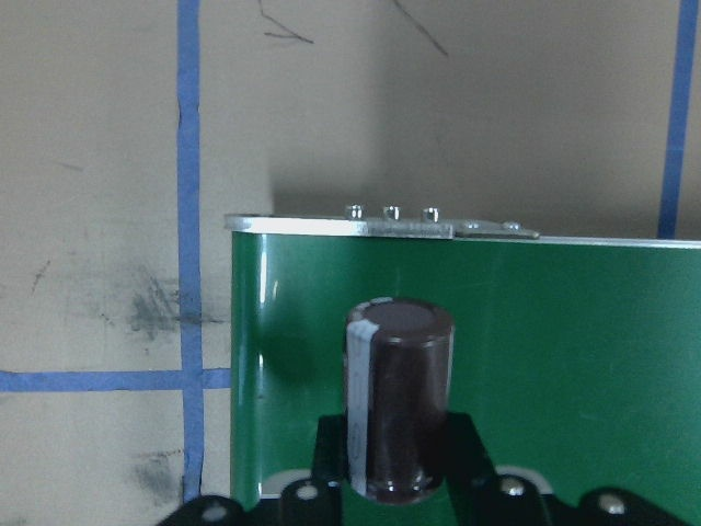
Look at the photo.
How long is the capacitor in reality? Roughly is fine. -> I'd say 6 centimeters.
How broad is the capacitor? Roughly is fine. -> Close to 3 centimeters.
